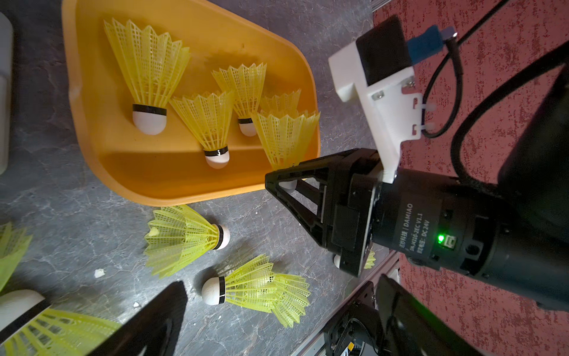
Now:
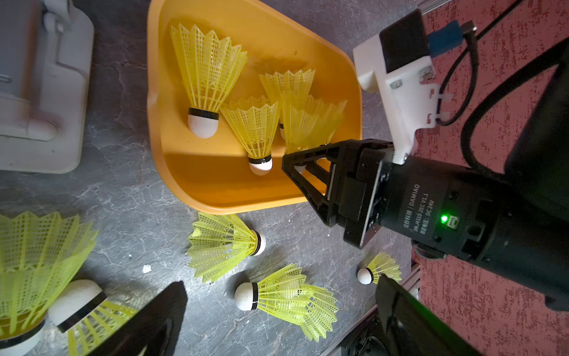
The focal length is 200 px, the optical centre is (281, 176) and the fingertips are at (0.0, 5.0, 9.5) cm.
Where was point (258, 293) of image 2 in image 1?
[225, 286]
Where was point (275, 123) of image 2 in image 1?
[227, 114]
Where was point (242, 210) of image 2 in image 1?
[196, 199]
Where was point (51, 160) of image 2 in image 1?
out of view
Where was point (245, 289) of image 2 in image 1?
[212, 284]
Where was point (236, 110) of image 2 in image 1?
[183, 104]
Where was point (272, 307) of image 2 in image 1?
[240, 298]
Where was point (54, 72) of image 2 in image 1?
out of view
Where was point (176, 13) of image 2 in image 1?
[106, 8]
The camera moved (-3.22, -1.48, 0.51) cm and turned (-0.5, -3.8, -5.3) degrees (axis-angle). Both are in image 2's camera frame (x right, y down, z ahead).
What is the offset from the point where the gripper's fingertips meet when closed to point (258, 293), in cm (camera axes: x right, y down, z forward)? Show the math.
Match in image 1: (225, 286)
Lens distortion: small
Corrected for the turn = (225, 286) rotated by (0.5, 3.8, 5.3) degrees = (230, 277)
Shift in x = 230 − 258 = -28 px
Pixels from centre = 230 − 281 = -51 px
Depth = (focal length × move right − pixels from centre × move ahead) ÷ shift = (200 × (-3.22) − (-51) × 0.51) ÷ (-28) = (-644 − (-26.01)) ÷ (-28) = -617.99 ÷ (-28) = 22.1 cm
Right of the camera ≈ -2.5 cm
Down from the camera ≈ 12.1 cm
From the fingertips = (right, down, depth) − fingertips = (-2.5, 12.1, 22.1) − (0.0, 5.0, 9.5) = (-2.5, 7.1, 12.6) cm
Between the fingers? no
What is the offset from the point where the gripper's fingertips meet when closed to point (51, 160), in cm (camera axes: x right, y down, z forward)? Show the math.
Match in image 1: out of view, so can't triangulate
Depth ≈ 13.3 cm
Right of the camera = (x − centre x) × depth ÷ focal length = (51 − 281) × 13.3 ÷ 200 = -15.3 cm
Down from the camera = (y − centre y) × depth ÷ focal length = (160 − 176) × 13.3 ÷ 200 = -1.1 cm
From the fingertips = (right, down, depth) − fingertips = (-15.3, -1.1, 13.3) − (0.0, 5.0, 9.5) = (-15.3, -6.1, 3.8) cm
Between the fingers? no
